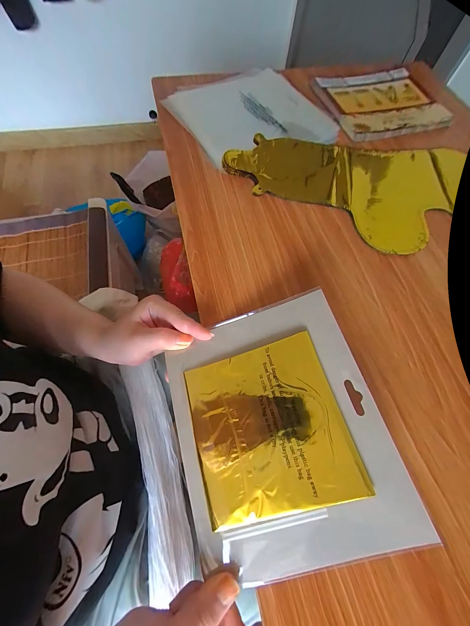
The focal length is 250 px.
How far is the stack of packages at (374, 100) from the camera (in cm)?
41.7
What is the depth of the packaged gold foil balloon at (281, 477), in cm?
20.8
